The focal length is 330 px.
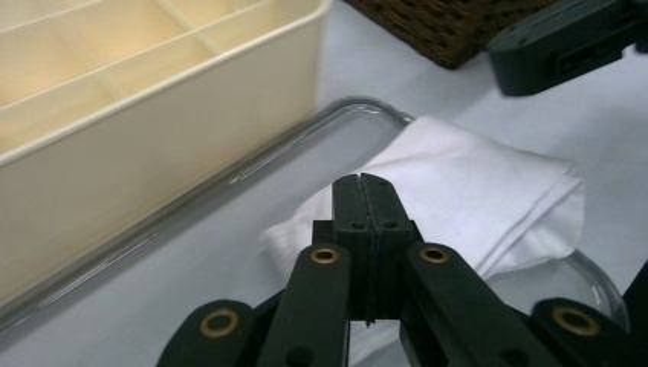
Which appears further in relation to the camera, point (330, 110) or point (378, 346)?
point (330, 110)

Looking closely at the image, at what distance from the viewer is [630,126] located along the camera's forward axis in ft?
0.77

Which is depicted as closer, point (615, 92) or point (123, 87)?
point (123, 87)

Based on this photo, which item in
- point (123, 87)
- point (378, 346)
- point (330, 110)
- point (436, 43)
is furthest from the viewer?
point (436, 43)

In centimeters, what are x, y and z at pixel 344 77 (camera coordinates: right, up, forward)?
(1.5, 8.1, 25.1)

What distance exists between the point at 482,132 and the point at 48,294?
267mm

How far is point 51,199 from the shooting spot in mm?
131

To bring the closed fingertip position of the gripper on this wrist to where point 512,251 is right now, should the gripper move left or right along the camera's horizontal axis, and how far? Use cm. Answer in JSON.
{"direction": "right", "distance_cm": 8.0}

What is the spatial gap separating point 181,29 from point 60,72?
86mm

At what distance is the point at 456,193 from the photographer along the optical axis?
16.4 cm

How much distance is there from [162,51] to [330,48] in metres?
0.13

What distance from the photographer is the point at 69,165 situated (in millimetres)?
127

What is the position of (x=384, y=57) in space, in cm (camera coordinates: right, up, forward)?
(4.8, 10.1, 26.5)

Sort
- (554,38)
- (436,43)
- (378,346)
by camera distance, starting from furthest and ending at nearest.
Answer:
(436,43) → (378,346) → (554,38)

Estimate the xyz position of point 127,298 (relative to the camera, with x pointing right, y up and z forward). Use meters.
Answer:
(-0.096, -0.056, 0.161)

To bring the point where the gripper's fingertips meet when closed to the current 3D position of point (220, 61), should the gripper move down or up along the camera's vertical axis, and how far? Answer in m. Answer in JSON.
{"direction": "up", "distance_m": 0.060}

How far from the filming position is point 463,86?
251 mm

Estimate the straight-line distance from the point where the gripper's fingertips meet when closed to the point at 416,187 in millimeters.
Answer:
63

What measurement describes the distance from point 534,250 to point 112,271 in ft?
0.69

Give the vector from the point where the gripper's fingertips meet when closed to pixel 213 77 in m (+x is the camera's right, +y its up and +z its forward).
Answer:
(-0.058, 0.054, 0.031)

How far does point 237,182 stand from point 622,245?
224 mm

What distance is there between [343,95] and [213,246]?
0.452ft

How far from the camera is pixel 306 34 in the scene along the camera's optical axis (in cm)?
16.6

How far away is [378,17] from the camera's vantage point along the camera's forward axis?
11.12 inches

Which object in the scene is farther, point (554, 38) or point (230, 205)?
point (230, 205)

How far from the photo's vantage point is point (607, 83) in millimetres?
259

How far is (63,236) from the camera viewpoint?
0.487ft
